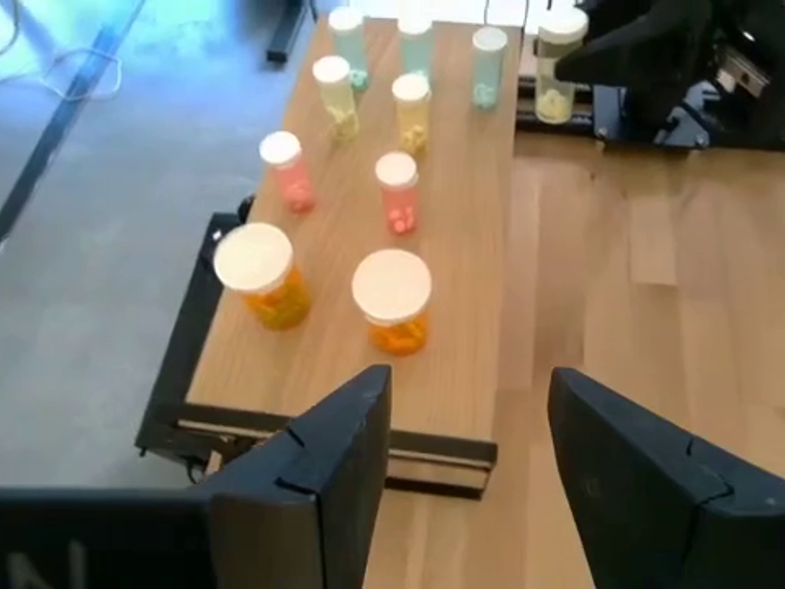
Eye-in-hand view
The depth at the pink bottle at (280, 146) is 14.6 inches.
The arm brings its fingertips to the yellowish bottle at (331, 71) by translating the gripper 3.2 inches left, 3.2 inches up and 13.2 inches forward.
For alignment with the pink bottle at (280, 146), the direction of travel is left.
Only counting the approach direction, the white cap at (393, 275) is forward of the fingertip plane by 8.0 inches.
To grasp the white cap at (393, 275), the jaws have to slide left.
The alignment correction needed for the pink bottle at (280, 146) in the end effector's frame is 4.4 inches left and 1.2 inches up.
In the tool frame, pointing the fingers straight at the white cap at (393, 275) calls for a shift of 1.1 inches left and 1.5 inches down.
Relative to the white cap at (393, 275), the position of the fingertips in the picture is lower.
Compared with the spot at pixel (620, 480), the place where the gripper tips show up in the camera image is higher.
